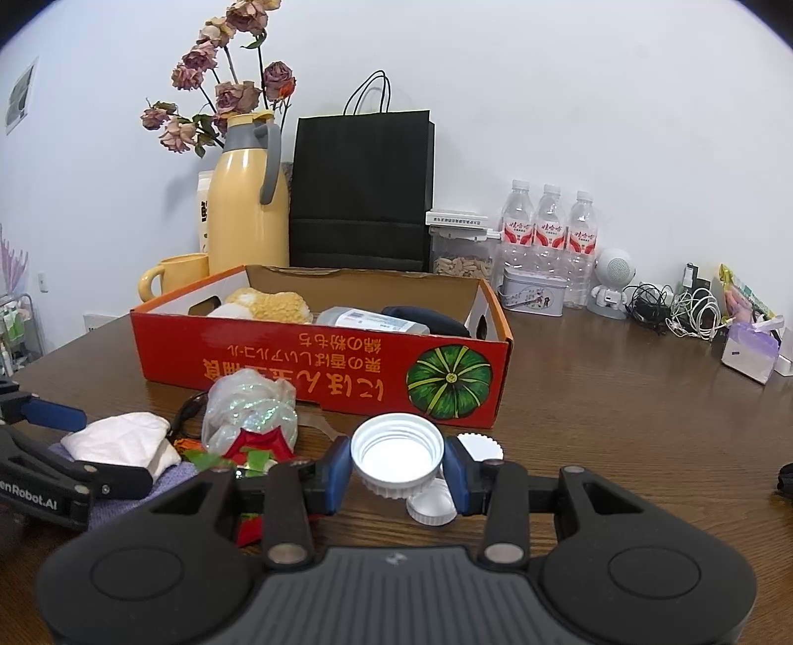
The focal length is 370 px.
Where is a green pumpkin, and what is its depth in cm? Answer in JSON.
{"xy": [450, 379], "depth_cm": 25.2}
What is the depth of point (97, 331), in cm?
42.2
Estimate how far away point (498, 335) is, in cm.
26.8
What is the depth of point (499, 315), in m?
0.294
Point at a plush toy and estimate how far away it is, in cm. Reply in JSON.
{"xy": [273, 307], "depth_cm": 37.1}
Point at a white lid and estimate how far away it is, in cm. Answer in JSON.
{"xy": [397, 449], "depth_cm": 14.4}
